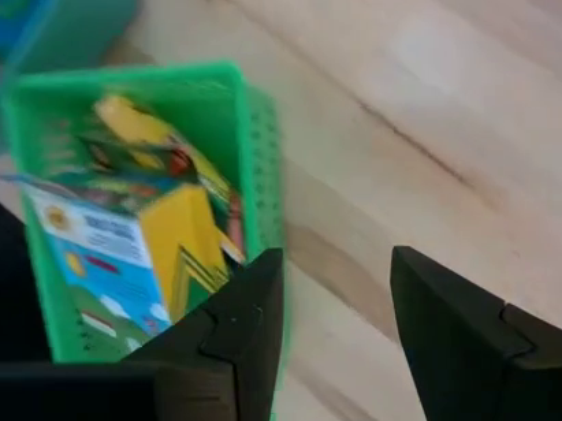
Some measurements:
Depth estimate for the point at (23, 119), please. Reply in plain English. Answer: The camera is 0.197 metres from the point at (23, 119).
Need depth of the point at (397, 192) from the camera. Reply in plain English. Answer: 0.201 metres.
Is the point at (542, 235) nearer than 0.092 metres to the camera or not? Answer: no
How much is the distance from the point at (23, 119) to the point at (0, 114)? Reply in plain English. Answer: Looks like 0.016 metres.
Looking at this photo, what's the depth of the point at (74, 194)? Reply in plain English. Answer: Around 0.184 metres.
